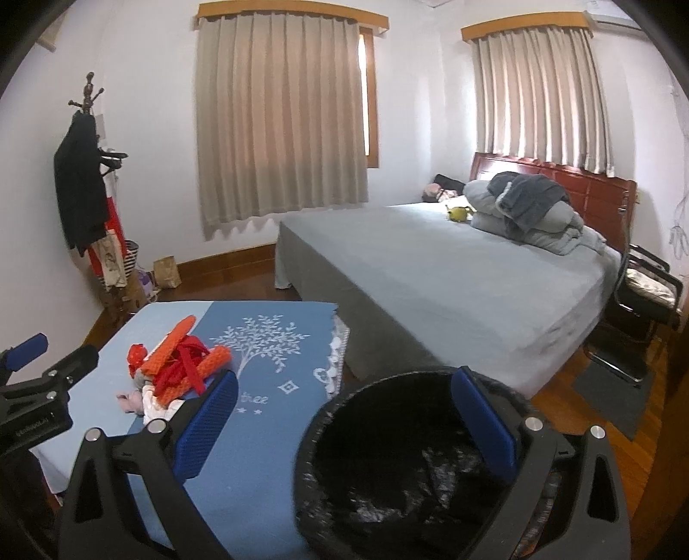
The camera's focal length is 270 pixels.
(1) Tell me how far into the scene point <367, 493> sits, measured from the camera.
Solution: 13.5 in
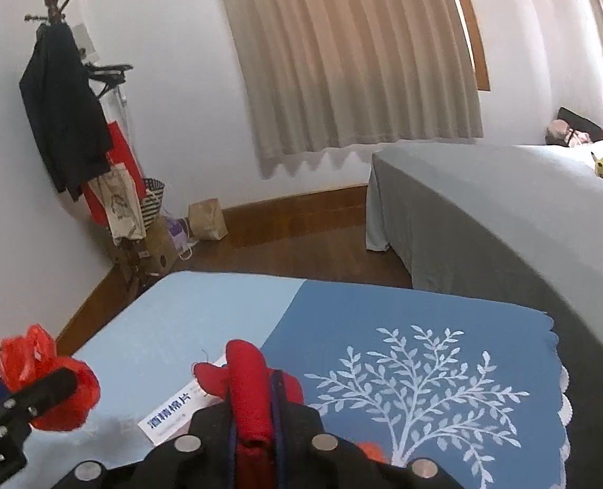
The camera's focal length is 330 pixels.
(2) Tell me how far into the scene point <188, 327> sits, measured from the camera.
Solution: 15.7 in
